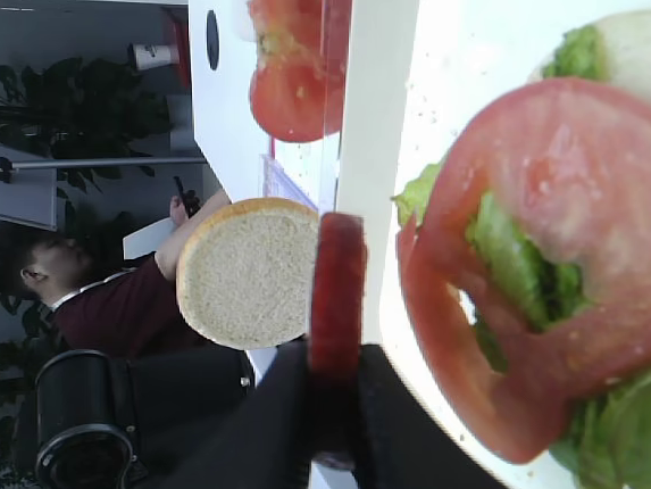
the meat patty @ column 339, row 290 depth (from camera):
9.9 cm.
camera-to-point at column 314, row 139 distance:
25.2 cm.
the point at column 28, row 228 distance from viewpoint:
143.7 cm.
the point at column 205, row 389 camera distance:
43.2 cm.
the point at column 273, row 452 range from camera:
7.8 cm.
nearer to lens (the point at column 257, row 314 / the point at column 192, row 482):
The point at column 192, row 482.
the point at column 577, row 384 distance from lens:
11.4 cm.
